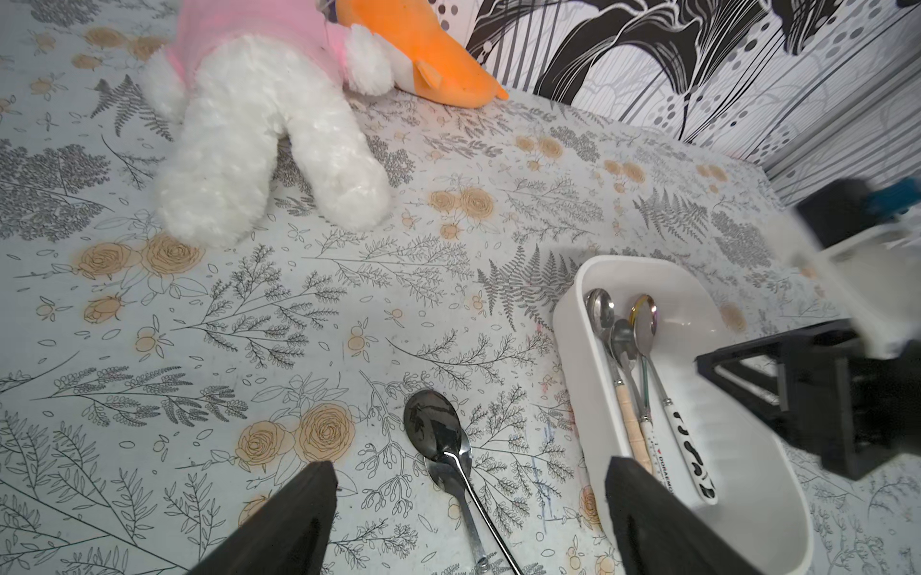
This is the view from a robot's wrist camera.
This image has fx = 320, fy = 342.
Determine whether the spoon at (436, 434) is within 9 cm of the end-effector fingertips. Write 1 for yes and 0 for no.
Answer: 0
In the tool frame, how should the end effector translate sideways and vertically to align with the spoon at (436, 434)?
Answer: 2.2 cm to the left and 11.5 cm down
